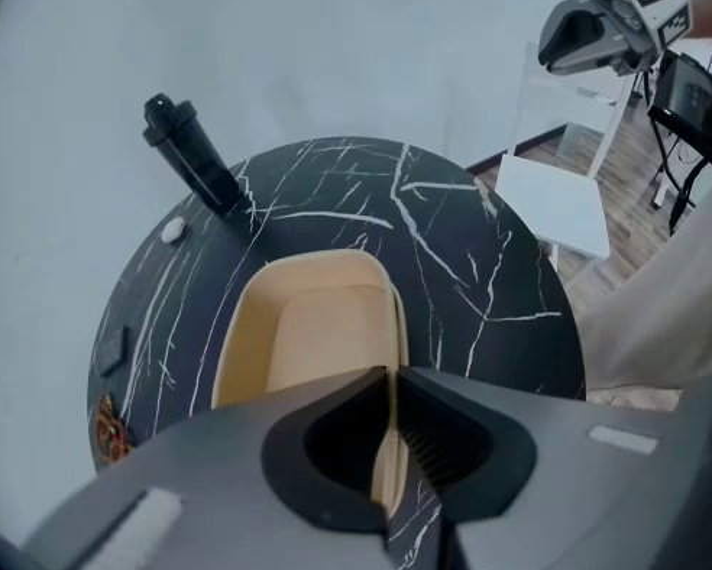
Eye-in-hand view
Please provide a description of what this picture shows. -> A gripper is positioned over a beige container on a round, dark, marble-patterned table, with several small items near the table's edge and a white chair in the background.
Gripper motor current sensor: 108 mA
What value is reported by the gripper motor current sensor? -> 108 mA.
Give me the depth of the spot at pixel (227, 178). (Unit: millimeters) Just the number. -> 346
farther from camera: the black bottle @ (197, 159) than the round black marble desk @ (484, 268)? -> Yes
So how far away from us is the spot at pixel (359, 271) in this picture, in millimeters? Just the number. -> 155
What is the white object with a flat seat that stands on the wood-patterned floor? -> A chair.
